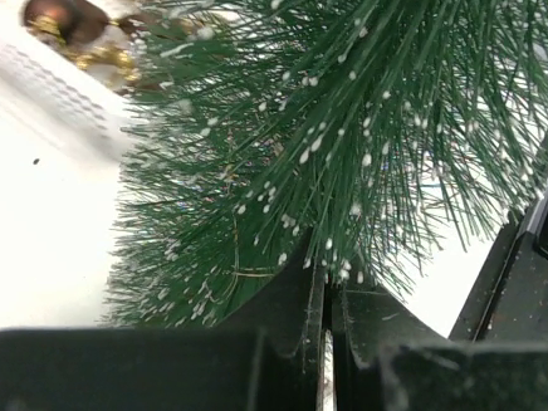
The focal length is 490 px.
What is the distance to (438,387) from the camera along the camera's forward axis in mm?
31

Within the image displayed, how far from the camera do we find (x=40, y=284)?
0.338 metres

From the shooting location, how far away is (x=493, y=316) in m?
0.437

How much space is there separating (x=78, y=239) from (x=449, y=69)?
33.0 centimetres

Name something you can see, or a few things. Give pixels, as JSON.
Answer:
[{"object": "green bristles", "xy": [395, 69]}]

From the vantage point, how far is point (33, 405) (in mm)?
33

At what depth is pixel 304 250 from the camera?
0.119m

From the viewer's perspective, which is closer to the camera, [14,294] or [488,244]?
[14,294]

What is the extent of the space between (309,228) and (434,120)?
3.7 centimetres

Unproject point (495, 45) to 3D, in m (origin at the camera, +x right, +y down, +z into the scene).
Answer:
(0.037, -0.027, 0.078)

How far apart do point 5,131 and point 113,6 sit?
0.642 feet

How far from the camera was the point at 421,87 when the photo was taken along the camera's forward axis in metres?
0.085

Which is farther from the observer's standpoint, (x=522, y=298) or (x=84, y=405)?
(x=522, y=298)

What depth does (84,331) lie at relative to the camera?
0.036 meters

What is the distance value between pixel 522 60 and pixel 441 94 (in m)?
0.015

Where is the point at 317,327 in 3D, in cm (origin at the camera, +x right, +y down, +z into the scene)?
(0.7, 2.0, 8.1)

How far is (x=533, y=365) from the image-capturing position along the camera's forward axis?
0.031 metres

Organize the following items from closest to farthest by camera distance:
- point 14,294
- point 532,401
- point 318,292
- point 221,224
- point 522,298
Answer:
point 532,401, point 318,292, point 221,224, point 14,294, point 522,298
